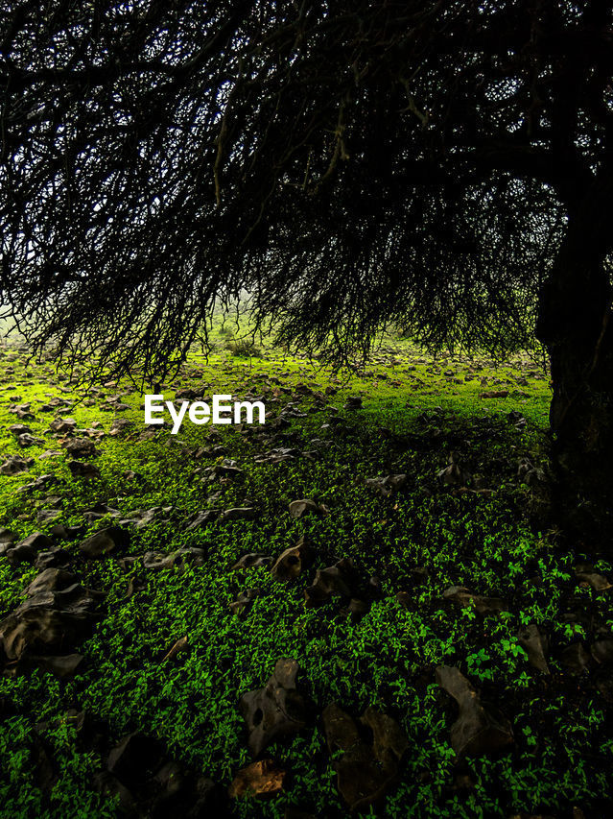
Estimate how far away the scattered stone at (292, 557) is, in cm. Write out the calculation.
Edges: (275, 578), (309, 543)
True size ≈ 28.7 cm
Apparent size = √((309 - 275)² + (578 - 543)²) = 49 px
Focal length ≈ 410 px
Distance from the camera = focal length · true size / apparent size = 410 · 28.7 / 49 = 240.1 cm
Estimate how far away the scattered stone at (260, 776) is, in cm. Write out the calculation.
Edges: (231, 783), (286, 775)
True size ≈ 18.8 cm
Apparent size = √((286 - 231)² + (783 - 775)²) = 56 px
Distance from the camera = focal length · true size / apparent size = 410 · 18.8 / 56 = 137.6 cm
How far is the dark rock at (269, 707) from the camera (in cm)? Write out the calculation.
Edges: (293, 659), (253, 756)
True size ≈ 40.5 cm
Apparent size = √((293 - 253)² + (756 - 659)²) = 105 px
Distance from the camera = focal length · true size / apparent size = 410 · 40.5 / 105 = 158.1 cm
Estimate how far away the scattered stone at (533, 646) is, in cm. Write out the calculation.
Edges: (525, 626), (548, 673)
True size ≈ 22.9 cm
Apparent size = √((548 - 525)² + (673 - 626)²) = 52 px
Distance from the camera = focal length · true size / apparent size = 410 · 22.9 / 52 = 180.6 cm
